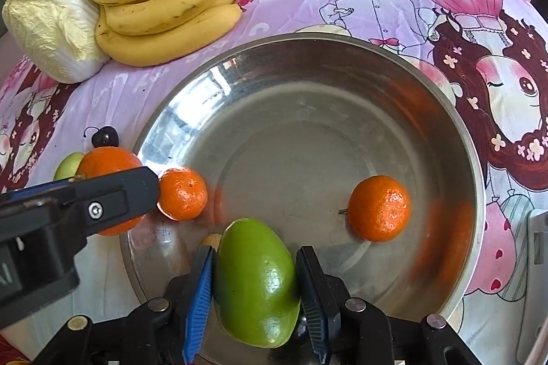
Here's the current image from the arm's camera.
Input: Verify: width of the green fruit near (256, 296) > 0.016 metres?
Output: Yes
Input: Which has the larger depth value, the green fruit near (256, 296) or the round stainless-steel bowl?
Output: round stainless-steel bowl
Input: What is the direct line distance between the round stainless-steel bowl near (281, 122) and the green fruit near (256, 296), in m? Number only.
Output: 0.140
